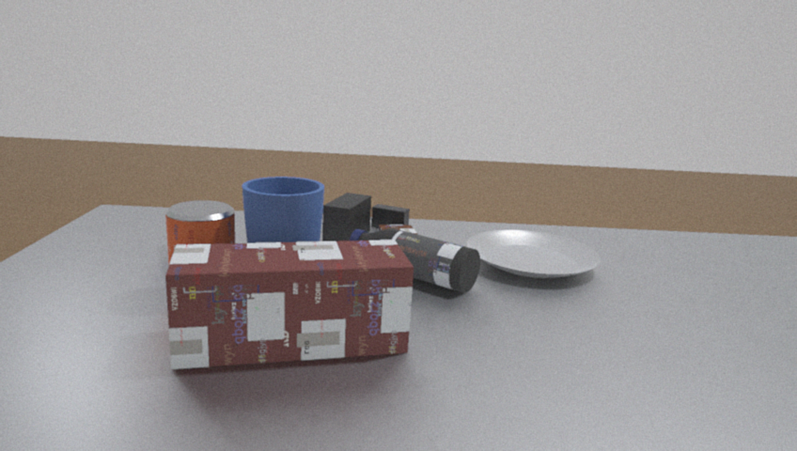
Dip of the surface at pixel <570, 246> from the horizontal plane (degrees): 31
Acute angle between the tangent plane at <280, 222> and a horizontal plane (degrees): 86
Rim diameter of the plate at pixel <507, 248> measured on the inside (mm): 190
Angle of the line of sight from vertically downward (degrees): 73
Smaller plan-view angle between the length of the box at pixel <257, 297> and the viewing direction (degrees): 76
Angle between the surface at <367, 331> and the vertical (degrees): 0
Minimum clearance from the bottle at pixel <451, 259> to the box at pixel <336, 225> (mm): 38
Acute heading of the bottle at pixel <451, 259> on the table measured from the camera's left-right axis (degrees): 34
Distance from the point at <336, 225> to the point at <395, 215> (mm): 127
